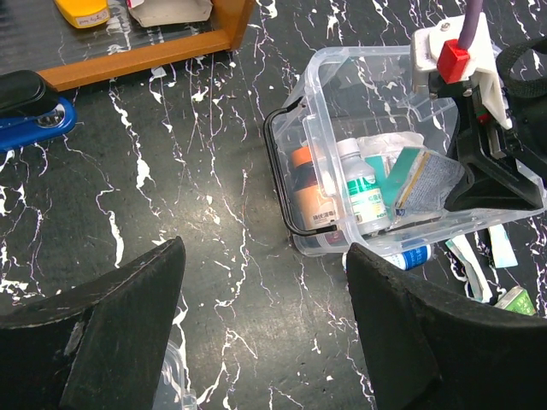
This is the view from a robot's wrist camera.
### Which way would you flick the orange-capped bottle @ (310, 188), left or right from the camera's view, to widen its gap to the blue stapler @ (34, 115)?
right

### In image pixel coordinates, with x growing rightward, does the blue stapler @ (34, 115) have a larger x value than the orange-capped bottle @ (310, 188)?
no

